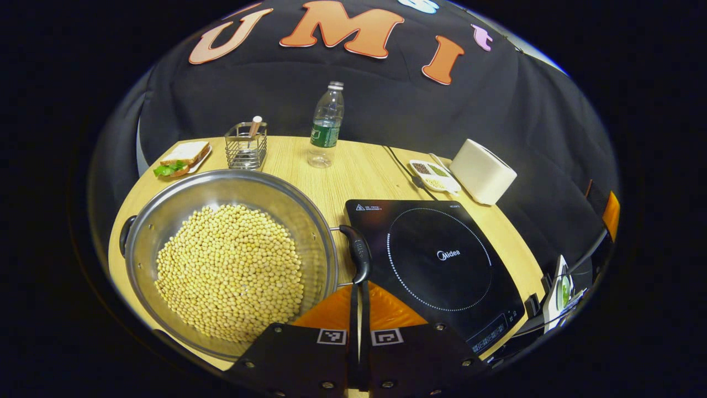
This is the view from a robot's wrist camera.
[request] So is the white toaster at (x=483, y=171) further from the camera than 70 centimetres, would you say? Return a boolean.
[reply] False
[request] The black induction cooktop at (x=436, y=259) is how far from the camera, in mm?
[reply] Around 198 millimetres.
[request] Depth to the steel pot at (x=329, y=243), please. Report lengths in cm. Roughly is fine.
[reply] 18 centimetres or so.
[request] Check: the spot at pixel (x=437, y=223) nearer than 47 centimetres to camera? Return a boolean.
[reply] True
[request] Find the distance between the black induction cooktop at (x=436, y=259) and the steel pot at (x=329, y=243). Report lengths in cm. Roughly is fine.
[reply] Around 14 centimetres, point to point.
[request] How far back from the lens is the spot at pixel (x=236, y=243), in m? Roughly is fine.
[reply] The spot at pixel (x=236, y=243) sits about 0.19 metres away.
